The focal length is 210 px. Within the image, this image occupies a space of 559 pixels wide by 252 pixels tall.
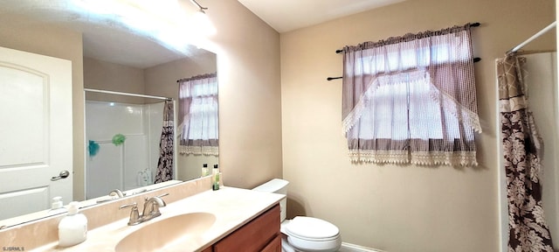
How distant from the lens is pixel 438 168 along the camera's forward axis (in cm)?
176

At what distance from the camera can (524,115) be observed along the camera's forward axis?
1.43m

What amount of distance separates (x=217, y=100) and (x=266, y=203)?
85cm

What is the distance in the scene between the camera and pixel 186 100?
1458 mm

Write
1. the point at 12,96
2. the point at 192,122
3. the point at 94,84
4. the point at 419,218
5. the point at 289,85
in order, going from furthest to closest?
the point at 289,85 → the point at 419,218 → the point at 192,122 → the point at 94,84 → the point at 12,96

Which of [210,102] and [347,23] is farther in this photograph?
[347,23]

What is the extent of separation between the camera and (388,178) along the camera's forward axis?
1929mm

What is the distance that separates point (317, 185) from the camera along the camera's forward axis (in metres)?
2.25

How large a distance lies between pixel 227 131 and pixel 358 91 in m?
1.23

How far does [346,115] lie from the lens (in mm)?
2020

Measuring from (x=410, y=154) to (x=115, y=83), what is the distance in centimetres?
214

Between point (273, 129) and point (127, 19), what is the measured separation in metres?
1.49

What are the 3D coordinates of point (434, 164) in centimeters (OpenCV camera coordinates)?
(128, 31, 176)

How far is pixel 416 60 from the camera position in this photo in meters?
1.77

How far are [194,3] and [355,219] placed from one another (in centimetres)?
225

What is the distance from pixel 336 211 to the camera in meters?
2.16

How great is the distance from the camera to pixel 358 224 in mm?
2059

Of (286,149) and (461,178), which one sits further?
(286,149)

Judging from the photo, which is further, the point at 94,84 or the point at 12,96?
the point at 94,84

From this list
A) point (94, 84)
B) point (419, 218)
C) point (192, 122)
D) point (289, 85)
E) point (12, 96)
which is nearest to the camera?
point (12, 96)

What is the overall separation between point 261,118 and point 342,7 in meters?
1.25

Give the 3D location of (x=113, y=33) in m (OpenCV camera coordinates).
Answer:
(-0.84, -0.47, 1.08)

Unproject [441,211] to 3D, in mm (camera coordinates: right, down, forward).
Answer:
(1334, 701, 1763)
